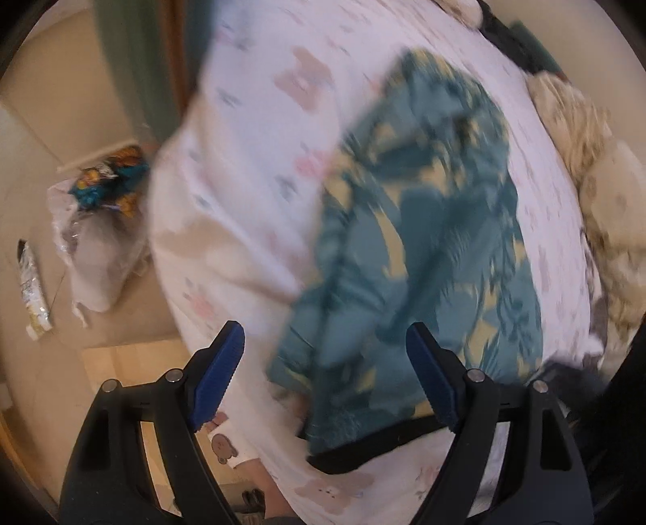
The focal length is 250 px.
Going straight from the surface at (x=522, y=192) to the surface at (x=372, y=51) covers 25.3 centimeters.
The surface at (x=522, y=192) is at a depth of 24.3 centimeters.
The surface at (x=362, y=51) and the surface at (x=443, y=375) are 24.7 centimeters apart.
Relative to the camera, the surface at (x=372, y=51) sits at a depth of 17.3 centimeters.
